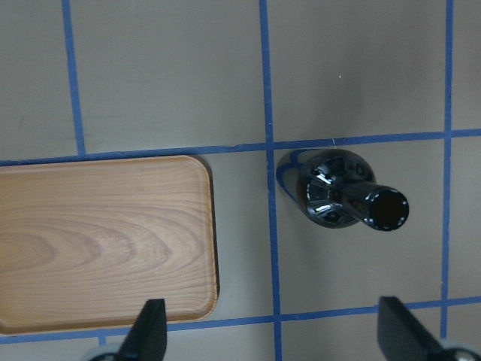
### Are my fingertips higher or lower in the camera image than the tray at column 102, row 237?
Lower.

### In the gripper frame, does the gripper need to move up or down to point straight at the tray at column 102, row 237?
Down.

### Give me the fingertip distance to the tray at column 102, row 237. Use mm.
Approximately 358 millimetres.

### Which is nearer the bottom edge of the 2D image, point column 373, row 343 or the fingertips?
Point column 373, row 343.

